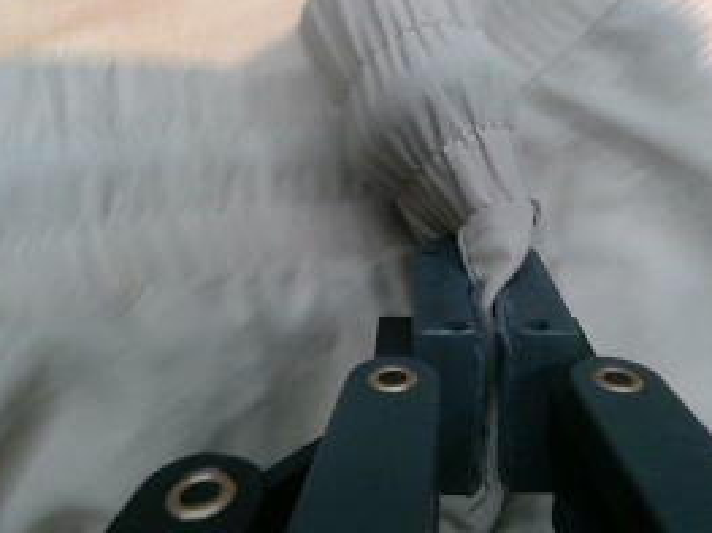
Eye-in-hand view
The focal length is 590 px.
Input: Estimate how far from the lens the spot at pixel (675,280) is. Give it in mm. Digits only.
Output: 140
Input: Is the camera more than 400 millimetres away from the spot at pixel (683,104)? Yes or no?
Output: No.
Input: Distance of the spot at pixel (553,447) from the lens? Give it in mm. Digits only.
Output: 77
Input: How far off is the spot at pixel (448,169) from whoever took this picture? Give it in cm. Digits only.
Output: 10.6
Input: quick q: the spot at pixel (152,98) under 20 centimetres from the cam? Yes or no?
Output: Yes.
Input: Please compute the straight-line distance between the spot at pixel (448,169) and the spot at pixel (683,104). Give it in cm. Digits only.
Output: 10.2
